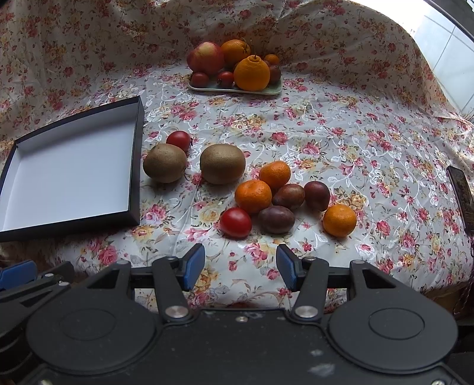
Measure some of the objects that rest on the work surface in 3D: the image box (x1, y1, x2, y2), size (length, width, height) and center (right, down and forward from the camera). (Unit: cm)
- brown kiwi: [143, 144, 187, 183], [5.3, 4.1, 4.2], [-9.1, -3.1, 27.2] cm
- brown kiwi: [200, 144, 246, 185], [5.4, 4.2, 3.9], [-1.7, -3.0, 27.5] cm

